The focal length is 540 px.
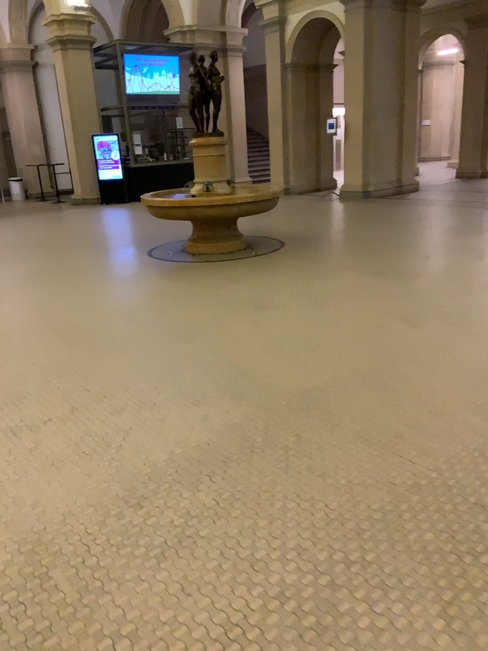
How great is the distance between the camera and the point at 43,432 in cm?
287

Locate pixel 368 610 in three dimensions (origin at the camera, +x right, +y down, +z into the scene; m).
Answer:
(0.39, 0.91, 1.68)

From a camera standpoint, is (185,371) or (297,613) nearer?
(297,613)

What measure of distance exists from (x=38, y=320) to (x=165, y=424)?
2370mm

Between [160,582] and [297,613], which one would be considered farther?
[160,582]

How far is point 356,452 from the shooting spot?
2525 mm

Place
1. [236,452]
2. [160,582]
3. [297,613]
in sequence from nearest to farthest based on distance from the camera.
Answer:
[297,613]
[160,582]
[236,452]

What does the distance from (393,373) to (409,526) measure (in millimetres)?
1405

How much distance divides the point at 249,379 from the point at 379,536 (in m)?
1.53

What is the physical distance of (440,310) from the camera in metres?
4.39

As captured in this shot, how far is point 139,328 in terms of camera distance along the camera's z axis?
4430 mm

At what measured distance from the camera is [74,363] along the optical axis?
3775 millimetres

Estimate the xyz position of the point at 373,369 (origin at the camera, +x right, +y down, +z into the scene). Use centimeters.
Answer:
(83, 32, 342)

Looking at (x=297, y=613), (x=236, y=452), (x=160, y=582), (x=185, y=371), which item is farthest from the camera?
(x=185, y=371)

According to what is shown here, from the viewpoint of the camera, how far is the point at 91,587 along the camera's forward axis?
72.2 inches

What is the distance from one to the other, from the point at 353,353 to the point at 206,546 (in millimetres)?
1997

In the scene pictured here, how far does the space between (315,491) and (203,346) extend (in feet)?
6.15

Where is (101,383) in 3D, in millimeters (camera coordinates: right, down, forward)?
(-895, 416, 3426)

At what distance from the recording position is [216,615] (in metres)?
1.70

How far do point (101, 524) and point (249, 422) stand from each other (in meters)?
0.97

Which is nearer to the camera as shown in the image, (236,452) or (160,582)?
(160,582)

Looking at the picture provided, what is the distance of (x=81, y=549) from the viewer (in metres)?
2.01

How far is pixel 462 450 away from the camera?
249 cm
